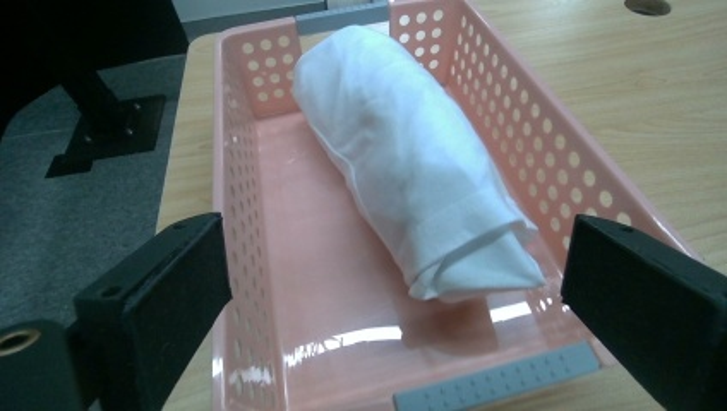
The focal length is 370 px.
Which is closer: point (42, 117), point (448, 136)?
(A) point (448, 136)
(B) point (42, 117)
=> A
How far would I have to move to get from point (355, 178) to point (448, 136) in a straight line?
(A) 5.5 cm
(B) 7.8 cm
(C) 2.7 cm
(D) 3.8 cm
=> B
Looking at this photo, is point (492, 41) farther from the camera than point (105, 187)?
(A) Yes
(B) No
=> B
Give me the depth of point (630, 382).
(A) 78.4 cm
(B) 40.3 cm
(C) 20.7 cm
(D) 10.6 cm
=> C
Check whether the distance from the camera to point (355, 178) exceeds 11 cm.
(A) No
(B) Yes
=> B
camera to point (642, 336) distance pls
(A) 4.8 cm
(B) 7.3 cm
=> B
